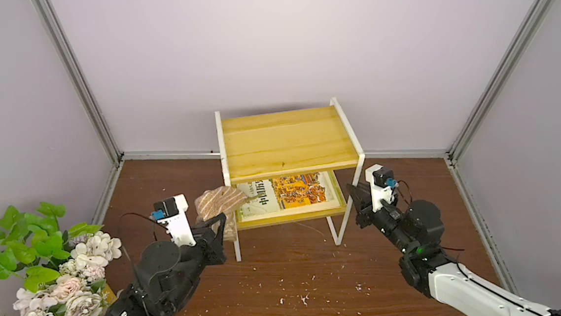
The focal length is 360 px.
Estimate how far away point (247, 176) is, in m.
0.735
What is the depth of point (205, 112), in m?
0.827
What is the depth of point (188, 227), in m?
0.613
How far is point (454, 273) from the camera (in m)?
0.600
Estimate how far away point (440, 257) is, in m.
0.659
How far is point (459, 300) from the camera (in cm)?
56.8
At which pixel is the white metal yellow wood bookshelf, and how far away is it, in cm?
(290, 166), 75.3 cm
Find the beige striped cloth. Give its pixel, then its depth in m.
(212, 203), 0.678 m
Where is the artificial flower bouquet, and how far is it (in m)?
(62, 268), 0.642 m
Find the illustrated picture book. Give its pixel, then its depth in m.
(312, 190), 0.916 m
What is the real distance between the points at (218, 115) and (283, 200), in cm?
26.1
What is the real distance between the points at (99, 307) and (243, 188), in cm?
42.4
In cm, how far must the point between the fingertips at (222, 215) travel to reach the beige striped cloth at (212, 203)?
4.0
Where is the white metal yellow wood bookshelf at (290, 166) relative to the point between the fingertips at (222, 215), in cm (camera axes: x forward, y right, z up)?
4.8, 13.9, 10.0
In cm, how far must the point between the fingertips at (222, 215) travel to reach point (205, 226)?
7.2
